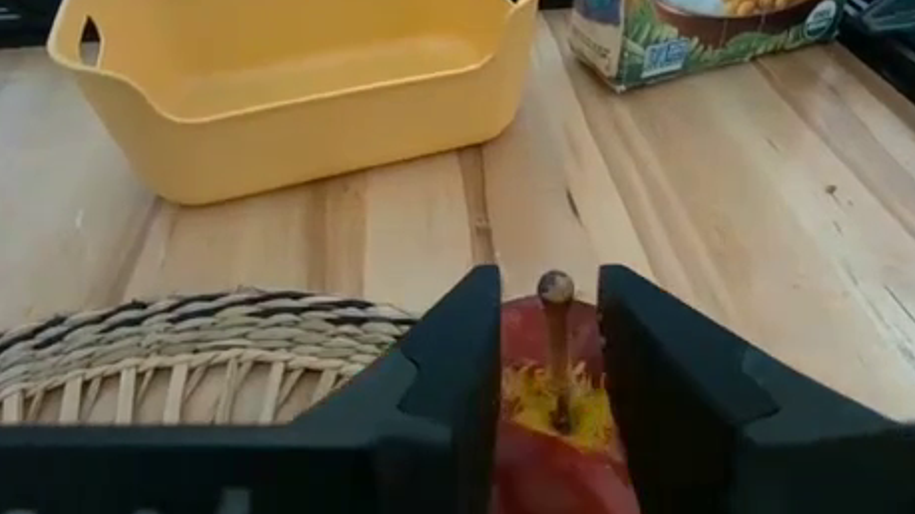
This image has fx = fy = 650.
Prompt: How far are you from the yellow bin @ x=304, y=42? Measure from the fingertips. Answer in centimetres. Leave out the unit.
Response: 30.4

